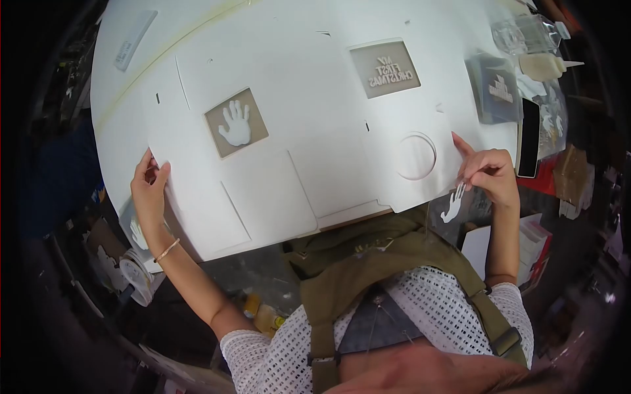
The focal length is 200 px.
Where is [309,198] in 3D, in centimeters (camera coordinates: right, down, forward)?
(-3.0, -1.2, 28.8)

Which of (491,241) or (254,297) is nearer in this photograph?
(491,241)

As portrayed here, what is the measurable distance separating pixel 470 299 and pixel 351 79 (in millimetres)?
322

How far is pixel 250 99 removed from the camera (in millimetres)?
232

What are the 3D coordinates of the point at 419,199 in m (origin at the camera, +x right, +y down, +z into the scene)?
(0.140, -0.013, 0.294)

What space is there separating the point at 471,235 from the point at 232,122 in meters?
1.337

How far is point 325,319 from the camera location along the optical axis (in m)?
0.230

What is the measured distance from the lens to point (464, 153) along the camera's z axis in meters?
0.261

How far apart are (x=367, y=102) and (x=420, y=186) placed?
0.485 feet

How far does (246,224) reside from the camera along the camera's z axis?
0.981ft

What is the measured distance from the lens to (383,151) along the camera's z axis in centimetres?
26.5

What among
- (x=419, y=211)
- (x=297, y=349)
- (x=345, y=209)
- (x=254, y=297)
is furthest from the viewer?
(x=254, y=297)

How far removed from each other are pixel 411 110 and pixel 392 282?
23.9cm

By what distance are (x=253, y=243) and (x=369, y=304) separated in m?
0.204

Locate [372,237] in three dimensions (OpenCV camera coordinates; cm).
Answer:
(7.6, 5.4, 35.6)

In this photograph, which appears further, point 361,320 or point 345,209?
point 345,209

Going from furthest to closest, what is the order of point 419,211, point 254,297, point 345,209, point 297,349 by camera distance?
point 254,297 > point 419,211 > point 345,209 > point 297,349

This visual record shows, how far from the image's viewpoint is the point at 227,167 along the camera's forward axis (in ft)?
0.867

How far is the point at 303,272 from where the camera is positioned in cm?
37.8

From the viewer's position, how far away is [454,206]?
22.3 cm

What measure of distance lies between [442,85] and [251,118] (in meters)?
0.284

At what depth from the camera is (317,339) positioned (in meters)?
0.202

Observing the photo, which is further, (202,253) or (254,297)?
(254,297)
